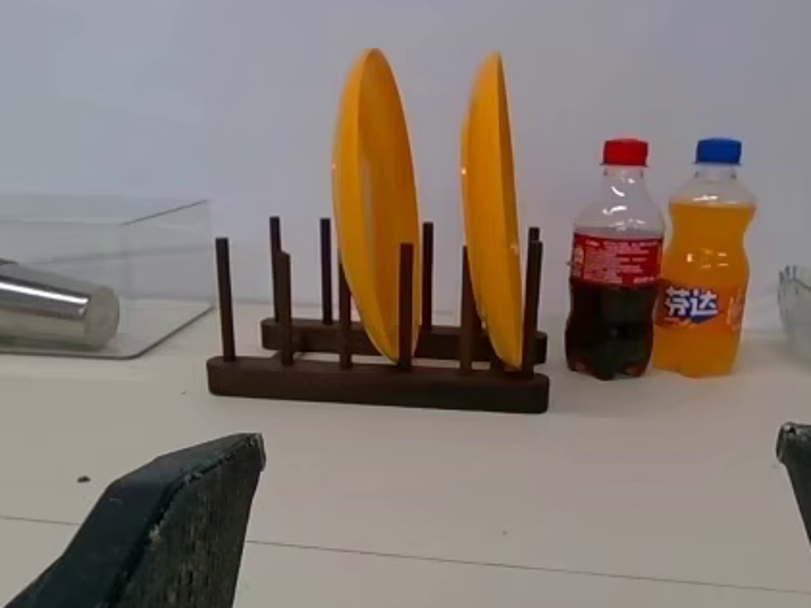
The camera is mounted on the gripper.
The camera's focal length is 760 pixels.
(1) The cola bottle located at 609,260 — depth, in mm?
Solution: roughly 477 millimeters
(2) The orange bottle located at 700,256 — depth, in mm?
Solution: roughly 489 millimeters
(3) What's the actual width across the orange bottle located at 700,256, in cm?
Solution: roughly 5.5 centimeters
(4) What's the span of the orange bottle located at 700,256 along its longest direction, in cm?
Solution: roughly 15.6 centimeters
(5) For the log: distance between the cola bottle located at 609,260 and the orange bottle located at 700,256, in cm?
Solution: roughly 6.3 centimeters
